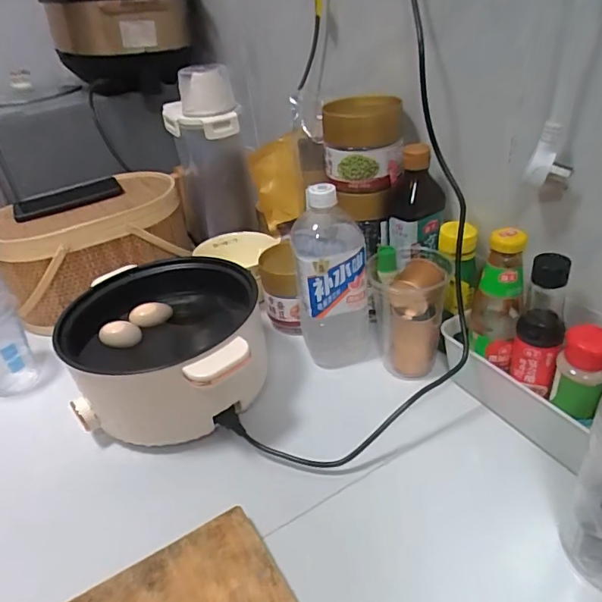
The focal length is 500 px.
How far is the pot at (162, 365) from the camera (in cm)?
59.7
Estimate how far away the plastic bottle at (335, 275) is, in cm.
60.2
